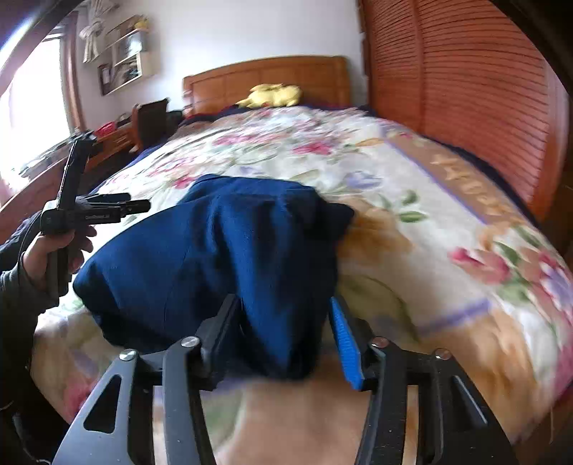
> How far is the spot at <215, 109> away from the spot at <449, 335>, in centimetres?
196.9 cm
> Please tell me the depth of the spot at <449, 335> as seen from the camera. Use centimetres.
15.1 cm
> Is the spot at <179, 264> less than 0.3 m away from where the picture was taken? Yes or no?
yes
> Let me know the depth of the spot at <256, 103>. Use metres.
1.331 m
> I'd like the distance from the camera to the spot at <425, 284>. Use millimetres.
205 mm
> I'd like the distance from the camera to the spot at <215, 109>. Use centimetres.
153.0 cm
